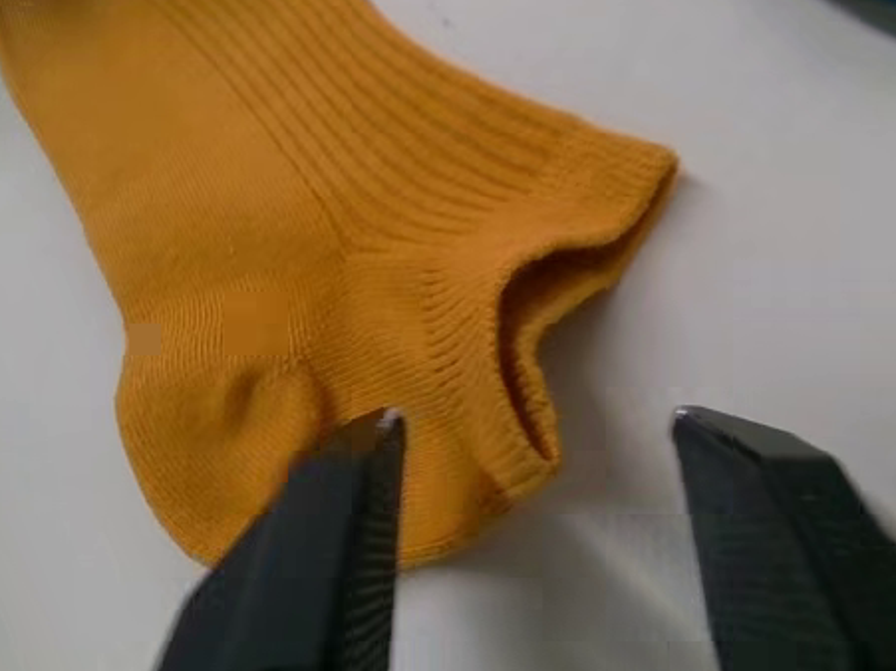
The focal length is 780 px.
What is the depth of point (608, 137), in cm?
12.4
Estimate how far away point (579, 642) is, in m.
0.102
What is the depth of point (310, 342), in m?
0.130
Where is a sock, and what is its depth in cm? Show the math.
Pixel: (340, 227)
Endpoints: (123, 440), (390, 26)
Apparent span = √((390 − 123)² + (440 − 26)²) = 493 px
True span ≈ 9.3 cm
Distance from the camera = focal length × true span ÷ apparent span = 780 × 9.3 ÷ 493 = 14.7 cm
